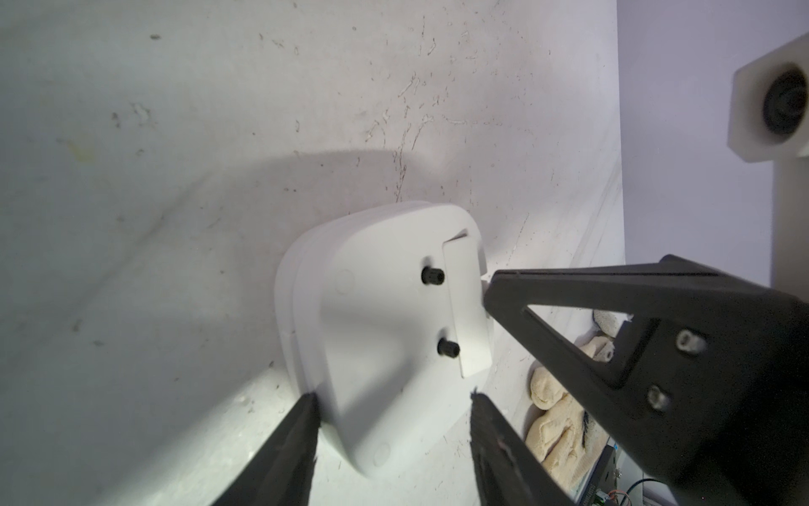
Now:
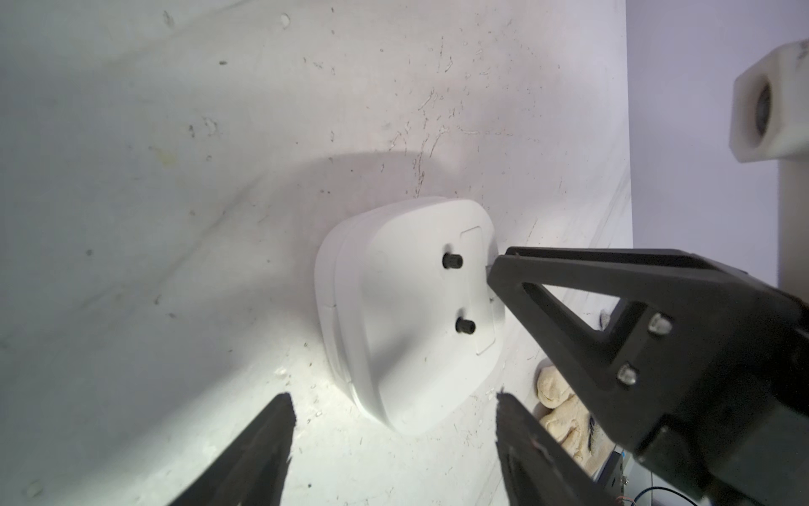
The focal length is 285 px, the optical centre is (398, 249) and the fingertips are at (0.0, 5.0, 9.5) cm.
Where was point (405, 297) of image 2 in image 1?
[377, 320]
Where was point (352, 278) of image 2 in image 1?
[312, 302]
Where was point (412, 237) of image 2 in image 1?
[384, 250]
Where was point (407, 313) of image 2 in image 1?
[379, 338]
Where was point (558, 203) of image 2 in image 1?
[550, 196]
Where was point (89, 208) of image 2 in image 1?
out of view
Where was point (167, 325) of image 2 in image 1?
[92, 355]
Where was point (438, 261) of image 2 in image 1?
[417, 277]
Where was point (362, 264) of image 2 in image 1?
[324, 285]
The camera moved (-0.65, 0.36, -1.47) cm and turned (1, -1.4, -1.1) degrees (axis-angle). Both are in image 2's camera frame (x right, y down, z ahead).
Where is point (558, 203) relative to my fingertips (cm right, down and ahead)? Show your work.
Match in image 1: (550, 196)
Lens distortion: small
Corrected for the turn = (550, 196) rotated by (-1, 1.4, 1.1) degrees = (560, 203)
Parallax in x = 560 - 558 = 2 px, too small to triangulate
Estimated depth ≈ 28.7 cm
Right of the camera ≈ 16.2 cm
Down from the camera ≈ -4.4 cm
Offset = (right, down, depth) - fingertips = (16.2, -4.4, 28.7) - (0.0, 5.0, 9.5) = (16.2, -9.4, 19.2) cm
If I closed now, would that point be between the fingertips? no
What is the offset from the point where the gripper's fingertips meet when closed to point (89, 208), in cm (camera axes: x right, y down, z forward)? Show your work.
Match in image 1: out of view, so can't triangulate
Estimated depth ≈ 8.4 cm
Right of the camera = (x - centre x) * depth / focal length = (89 - 398) * 8.4 / 285 = -9.1 cm
Down from the camera = (y - centre y) * depth / focal length = (208 - 249) * 8.4 / 285 = -1.2 cm
Offset = (right, down, depth) - fingertips = (-9.1, -1.2, 8.4) - (0.0, 5.0, 9.5) = (-9.1, -6.2, -1.1) cm
If I closed now, would that point be between the fingertips? no
